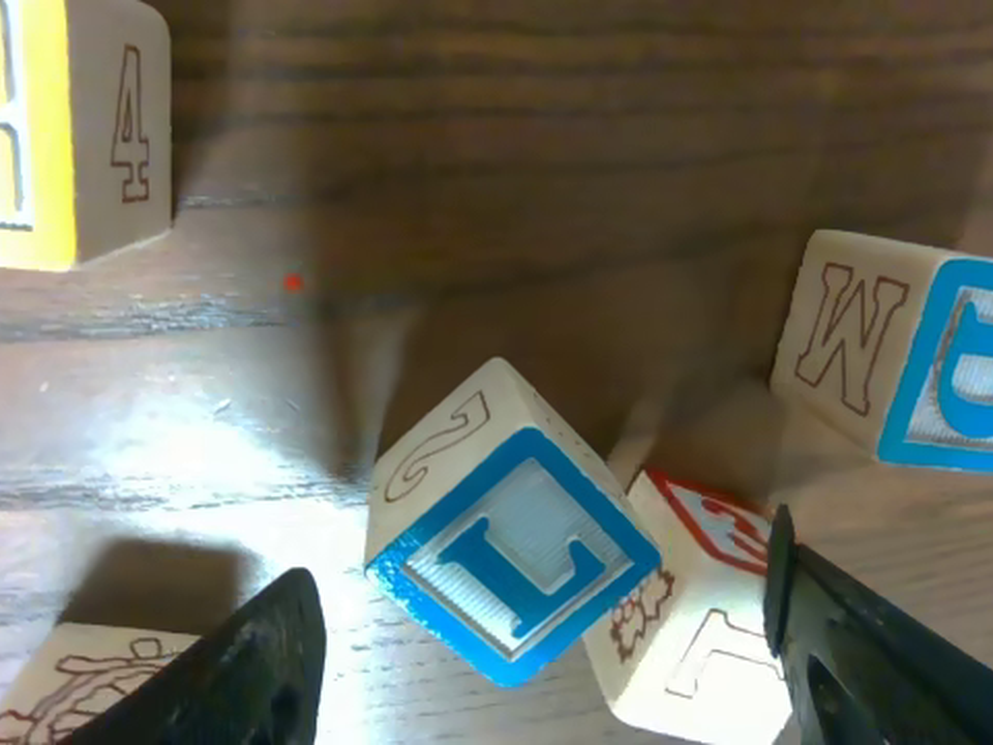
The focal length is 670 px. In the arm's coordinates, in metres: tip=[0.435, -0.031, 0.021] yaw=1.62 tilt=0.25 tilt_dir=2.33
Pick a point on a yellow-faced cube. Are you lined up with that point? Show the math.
Yellow-faced cube: at (23, 145)
Where the gripper would land: (527, 616)
Gap right in the picture ≈ -0.052 m
Gap up in the picture ≈ 0.063 m
Picture right, in the arm's axes = (cos(yaw), sin(yaw)) = (cos(1.62), sin(1.62)) = (-0.049, 0.999)
Picture up, in the arm's axes = (-sin(yaw), cos(yaw)) = (-0.999, -0.049)
Move = gap right · picture right + gap up · picture up = -0.052 · (-0.049, 0.999) + 0.063 · (-0.999, -0.049) = (-0.060, -0.055) m
Goal = tip + move = (0.435, -0.031) + (-0.060, -0.055) = (0.375, -0.086) m
Distance to move = √((-0.060)² + (-0.055)²) = 0.081 m
Lined up (within 0.02 m)? 0.081 ≥ 0.02, so no
